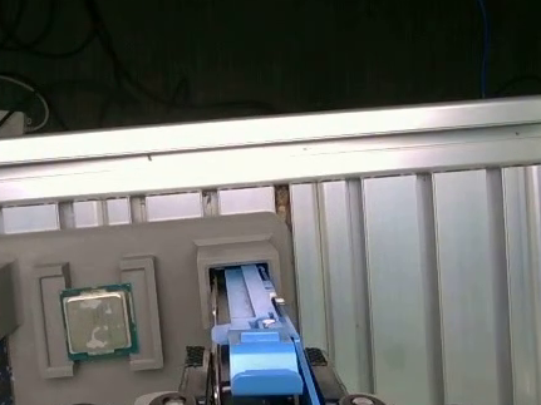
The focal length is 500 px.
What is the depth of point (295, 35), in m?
1.092
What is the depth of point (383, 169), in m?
0.276
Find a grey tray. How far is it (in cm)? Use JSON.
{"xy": [143, 248], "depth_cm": 26.7}
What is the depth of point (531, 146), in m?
0.276
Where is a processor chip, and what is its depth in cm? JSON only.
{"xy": [97, 320], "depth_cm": 25.6}
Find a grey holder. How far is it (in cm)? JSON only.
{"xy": [242, 250], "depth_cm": 25.2}
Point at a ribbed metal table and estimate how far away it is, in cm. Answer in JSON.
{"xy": [451, 248], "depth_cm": 27.9}
